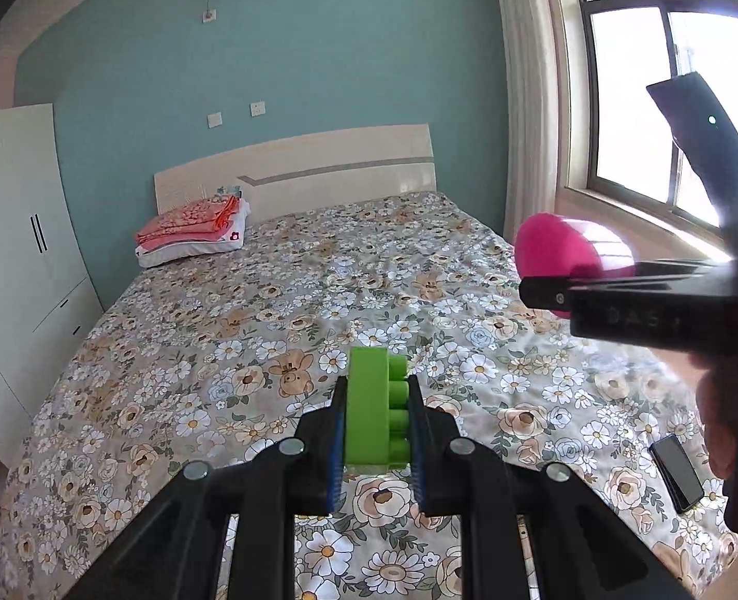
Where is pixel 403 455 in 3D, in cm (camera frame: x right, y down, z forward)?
(1.1, 4.9, 9.1)

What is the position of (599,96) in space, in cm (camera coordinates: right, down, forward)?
(127.3, -116.4, 114.5)

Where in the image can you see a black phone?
[676,474]

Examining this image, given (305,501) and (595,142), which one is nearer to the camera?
(305,501)

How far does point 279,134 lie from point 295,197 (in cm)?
41.7

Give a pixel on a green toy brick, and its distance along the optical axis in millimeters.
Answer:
(373, 409), 98 millimeters

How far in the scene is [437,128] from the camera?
1776 mm

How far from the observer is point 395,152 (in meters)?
1.790

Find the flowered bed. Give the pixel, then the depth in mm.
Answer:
(272, 327), 852 mm

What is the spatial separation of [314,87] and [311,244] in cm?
103.6

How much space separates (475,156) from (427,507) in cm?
219.1

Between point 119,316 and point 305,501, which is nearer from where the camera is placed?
point 305,501

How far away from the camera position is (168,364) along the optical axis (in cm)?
73.9

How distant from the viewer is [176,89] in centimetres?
138.2

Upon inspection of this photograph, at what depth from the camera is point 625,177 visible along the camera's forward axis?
1.188 meters

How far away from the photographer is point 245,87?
1.488m

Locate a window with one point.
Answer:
(633, 103)

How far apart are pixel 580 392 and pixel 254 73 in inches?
83.83

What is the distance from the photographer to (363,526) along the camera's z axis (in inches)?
14.46

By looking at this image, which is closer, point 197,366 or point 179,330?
point 197,366

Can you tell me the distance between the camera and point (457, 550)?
0.312m
